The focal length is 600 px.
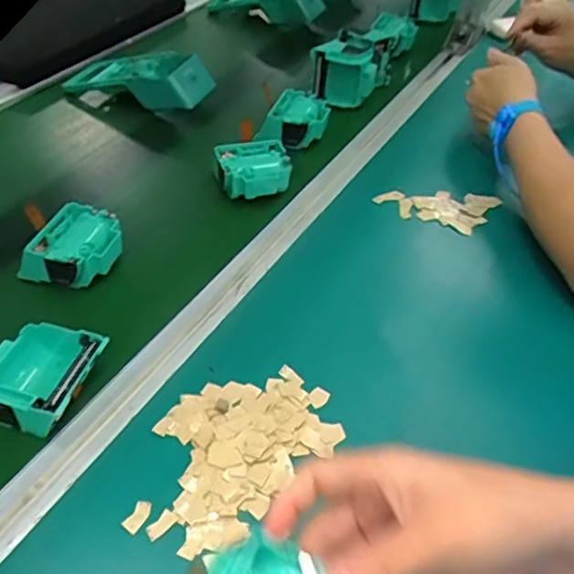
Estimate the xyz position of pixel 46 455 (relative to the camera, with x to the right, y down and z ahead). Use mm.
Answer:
(-169, 118, 419)

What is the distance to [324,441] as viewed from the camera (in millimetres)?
439

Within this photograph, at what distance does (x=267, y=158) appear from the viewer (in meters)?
0.629

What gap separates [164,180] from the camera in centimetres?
67.9

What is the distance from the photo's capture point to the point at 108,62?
809 millimetres

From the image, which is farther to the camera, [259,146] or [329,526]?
[259,146]

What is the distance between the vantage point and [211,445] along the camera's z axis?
1.391 feet

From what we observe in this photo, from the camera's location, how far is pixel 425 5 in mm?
958

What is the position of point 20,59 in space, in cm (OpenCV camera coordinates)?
(-35.3, -30.1, 79.1)

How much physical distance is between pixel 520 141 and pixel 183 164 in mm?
364

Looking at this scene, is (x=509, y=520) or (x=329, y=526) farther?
(x=329, y=526)

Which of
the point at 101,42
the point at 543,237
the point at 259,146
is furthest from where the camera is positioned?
the point at 101,42

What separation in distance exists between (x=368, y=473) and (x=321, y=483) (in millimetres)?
27

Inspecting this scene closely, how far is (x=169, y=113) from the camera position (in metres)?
0.756

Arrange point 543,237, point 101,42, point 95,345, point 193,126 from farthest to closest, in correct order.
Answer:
1. point 101,42
2. point 193,126
3. point 543,237
4. point 95,345

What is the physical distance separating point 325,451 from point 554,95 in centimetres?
63.0

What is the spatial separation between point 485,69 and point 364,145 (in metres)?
0.158

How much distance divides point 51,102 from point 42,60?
70mm

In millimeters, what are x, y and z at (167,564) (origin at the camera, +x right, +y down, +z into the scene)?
(-74, 172, 370)

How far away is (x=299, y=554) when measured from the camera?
27.3 cm

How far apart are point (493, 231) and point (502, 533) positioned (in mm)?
411

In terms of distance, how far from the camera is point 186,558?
0.374 m

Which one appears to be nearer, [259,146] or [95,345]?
[95,345]
